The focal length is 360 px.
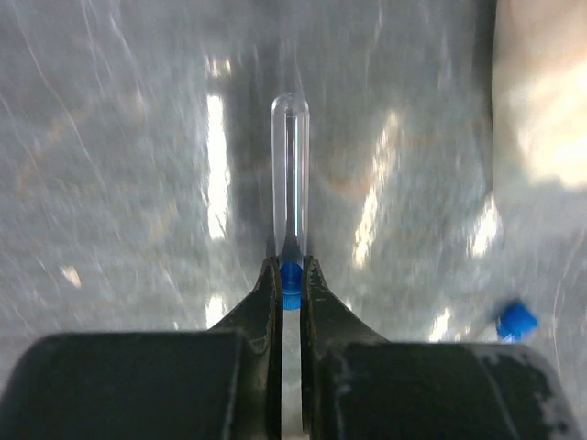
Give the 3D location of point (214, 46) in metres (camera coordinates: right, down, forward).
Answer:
(-0.026, -0.054, 0.110)

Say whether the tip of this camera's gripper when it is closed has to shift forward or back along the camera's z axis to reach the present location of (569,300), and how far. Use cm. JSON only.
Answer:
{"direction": "forward", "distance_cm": 2.7}

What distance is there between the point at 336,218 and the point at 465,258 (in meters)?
0.06

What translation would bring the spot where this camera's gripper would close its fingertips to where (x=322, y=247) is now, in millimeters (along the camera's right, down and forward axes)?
(12, -7, 3)

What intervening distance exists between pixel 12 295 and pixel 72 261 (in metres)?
0.04

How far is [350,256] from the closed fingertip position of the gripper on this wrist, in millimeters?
25

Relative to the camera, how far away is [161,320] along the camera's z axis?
0.554ft

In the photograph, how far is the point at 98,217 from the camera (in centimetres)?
13.9

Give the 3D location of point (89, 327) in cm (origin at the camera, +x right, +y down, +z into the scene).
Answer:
(-9.9, 5.0, 16.9)

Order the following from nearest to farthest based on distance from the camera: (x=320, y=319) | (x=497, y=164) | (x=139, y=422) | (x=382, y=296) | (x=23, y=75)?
(x=139, y=422)
(x=320, y=319)
(x=23, y=75)
(x=497, y=164)
(x=382, y=296)

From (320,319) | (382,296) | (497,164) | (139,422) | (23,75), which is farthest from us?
(382,296)

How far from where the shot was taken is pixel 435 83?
4.70 inches

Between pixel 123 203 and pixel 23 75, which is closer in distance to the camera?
pixel 23 75

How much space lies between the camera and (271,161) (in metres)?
0.13

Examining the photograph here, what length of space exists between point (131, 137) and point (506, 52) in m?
0.12

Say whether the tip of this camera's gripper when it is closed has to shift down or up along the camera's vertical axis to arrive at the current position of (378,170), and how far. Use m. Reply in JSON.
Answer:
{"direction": "up", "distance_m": 0.038}

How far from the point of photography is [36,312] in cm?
16.3

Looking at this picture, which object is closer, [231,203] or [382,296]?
[231,203]

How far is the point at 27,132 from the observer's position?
0.12 m

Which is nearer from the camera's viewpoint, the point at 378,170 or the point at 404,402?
the point at 404,402

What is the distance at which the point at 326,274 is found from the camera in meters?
0.16

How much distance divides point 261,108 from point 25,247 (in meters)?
0.11

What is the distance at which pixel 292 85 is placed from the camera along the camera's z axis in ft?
0.38

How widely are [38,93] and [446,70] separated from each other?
5.21 inches

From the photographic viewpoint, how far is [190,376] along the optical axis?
0.106 feet

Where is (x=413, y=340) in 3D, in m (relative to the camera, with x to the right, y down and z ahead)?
(0.059, 0.062, 0.185)

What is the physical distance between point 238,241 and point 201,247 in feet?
0.05
